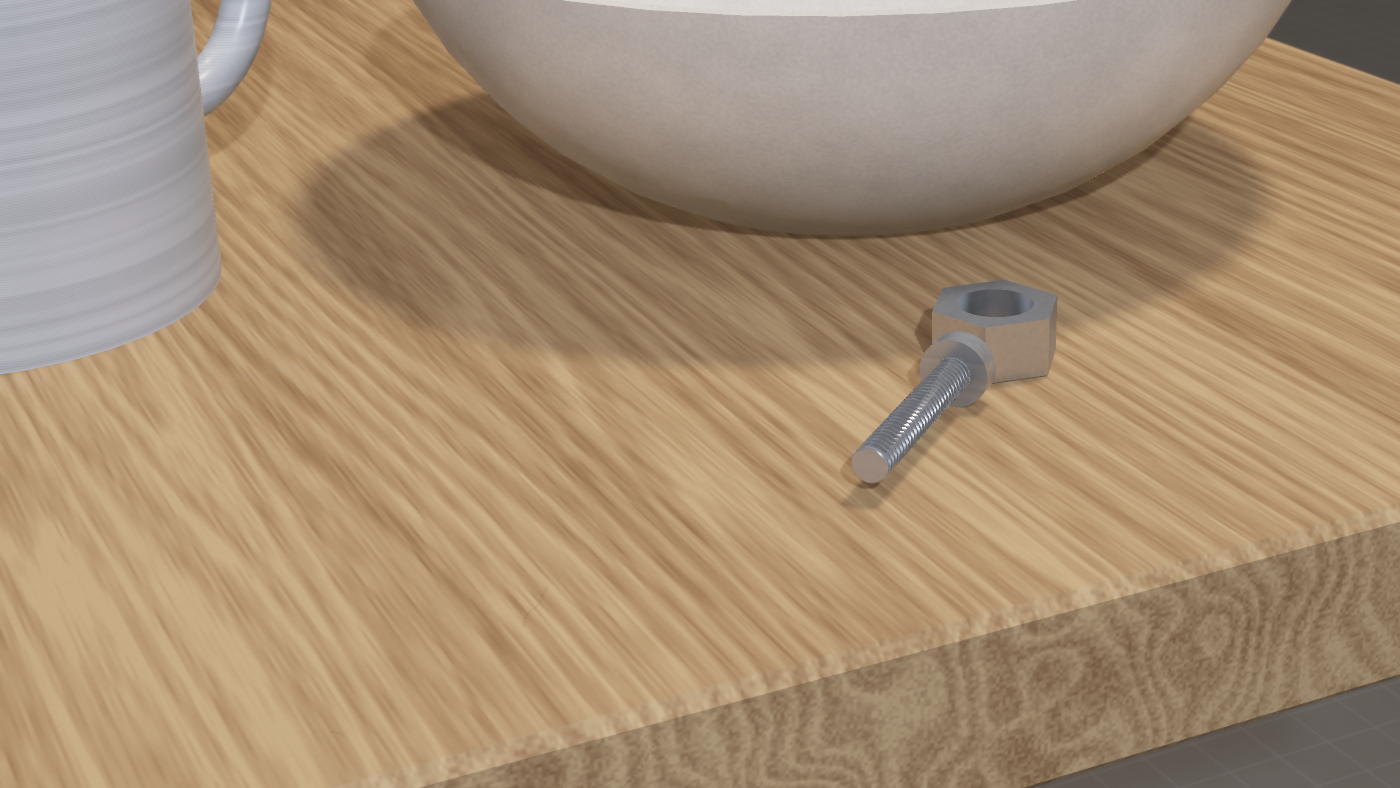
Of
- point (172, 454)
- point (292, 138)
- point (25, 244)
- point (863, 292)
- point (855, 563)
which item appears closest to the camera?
point (855, 563)

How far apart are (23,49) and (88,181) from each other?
2.6 cm

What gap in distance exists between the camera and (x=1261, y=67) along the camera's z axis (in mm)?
554

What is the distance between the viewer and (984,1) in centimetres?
54.1

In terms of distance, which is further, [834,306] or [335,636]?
[834,306]

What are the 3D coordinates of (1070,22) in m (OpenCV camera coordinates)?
(0.061, -0.062, 0.395)

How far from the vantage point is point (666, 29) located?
0.40m

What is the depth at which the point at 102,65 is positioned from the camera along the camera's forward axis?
0.40 meters

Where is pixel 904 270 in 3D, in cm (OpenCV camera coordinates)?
(3.8, -2.3, 43.9)

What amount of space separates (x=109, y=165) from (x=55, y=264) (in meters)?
0.02

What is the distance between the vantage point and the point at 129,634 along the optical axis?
1.052 ft

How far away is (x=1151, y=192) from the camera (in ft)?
1.56

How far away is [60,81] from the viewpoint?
0.40 m

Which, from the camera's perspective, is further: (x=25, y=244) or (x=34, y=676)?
(x=25, y=244)

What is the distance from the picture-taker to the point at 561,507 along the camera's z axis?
352 mm

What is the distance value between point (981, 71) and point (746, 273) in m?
0.07

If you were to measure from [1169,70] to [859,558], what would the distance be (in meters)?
0.13
